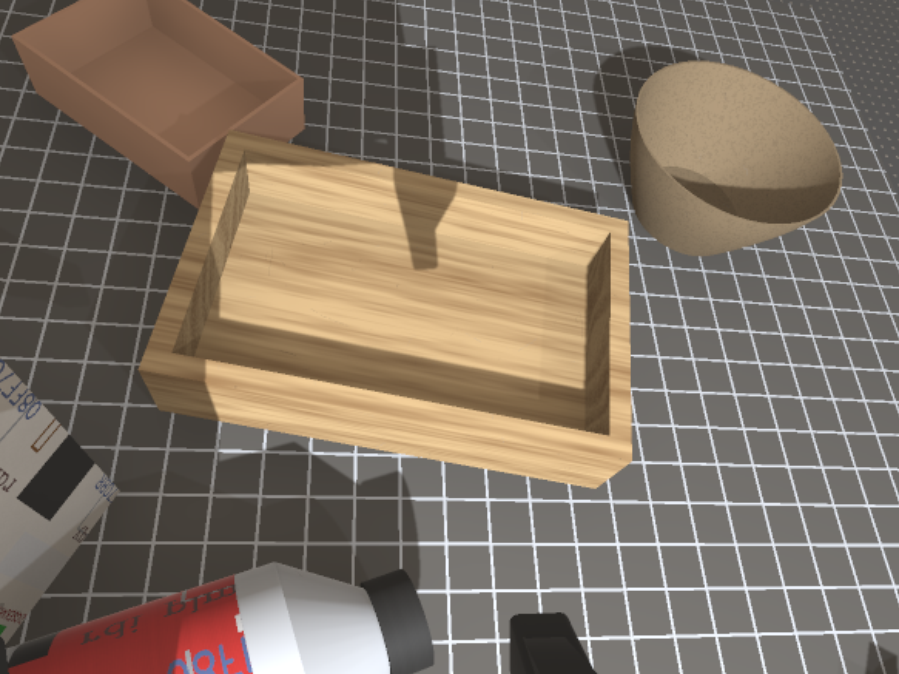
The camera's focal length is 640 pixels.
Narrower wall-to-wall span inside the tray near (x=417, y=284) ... 9.6 centimeters
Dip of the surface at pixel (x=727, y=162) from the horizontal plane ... 63 degrees
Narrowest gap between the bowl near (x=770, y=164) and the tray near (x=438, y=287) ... 2.1 centimeters
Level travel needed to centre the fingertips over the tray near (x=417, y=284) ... 14.2 centimeters
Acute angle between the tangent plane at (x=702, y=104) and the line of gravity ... 23 degrees
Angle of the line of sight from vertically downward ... 33 degrees
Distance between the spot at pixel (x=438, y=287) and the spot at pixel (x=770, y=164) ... 19.1 centimeters
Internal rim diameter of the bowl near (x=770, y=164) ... 9.9 centimeters
